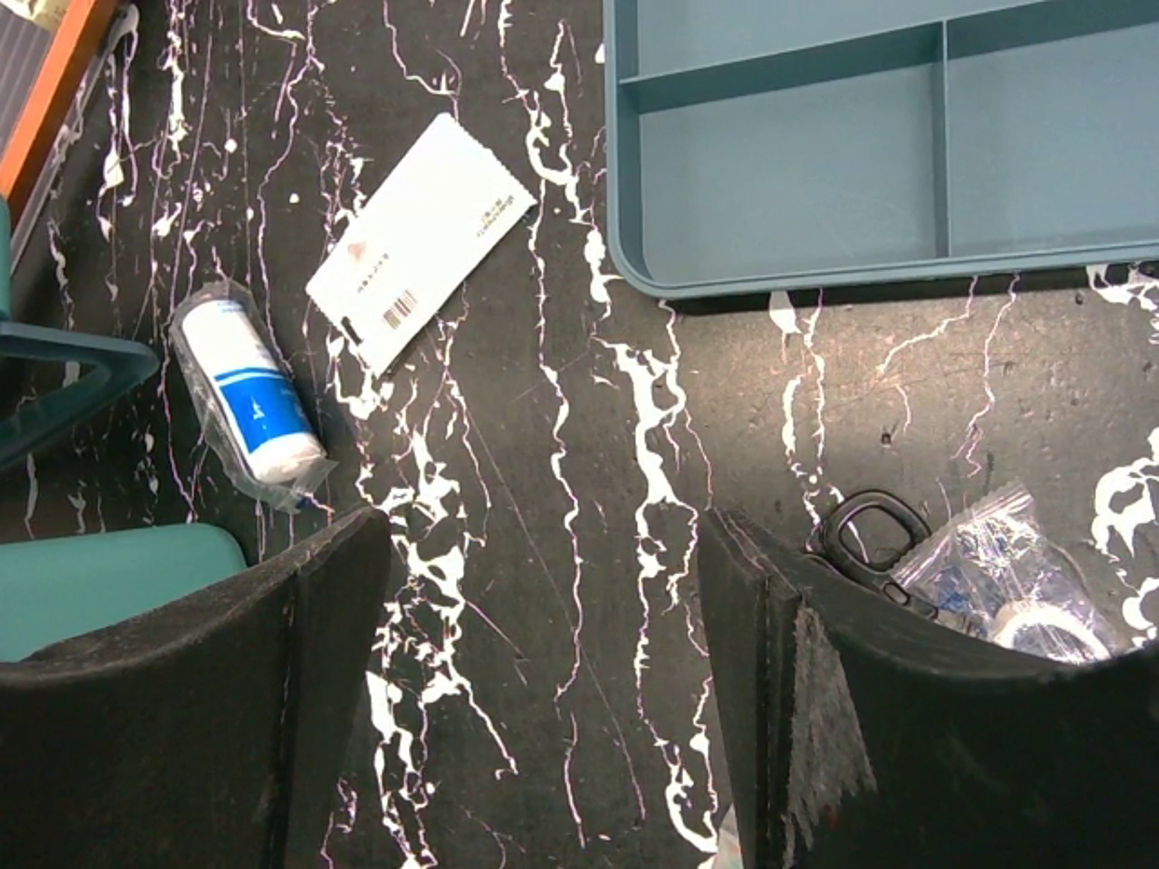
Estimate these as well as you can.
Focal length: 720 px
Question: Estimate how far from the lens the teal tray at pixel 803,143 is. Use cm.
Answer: 25 centimetres

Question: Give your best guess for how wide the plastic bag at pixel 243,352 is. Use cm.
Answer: 4 centimetres

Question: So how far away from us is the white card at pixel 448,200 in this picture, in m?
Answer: 0.30 metres

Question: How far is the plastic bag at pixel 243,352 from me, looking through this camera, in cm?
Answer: 31 centimetres

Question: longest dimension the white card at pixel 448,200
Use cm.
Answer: 10 centimetres

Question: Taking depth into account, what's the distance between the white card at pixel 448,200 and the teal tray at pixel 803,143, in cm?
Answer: 14 centimetres

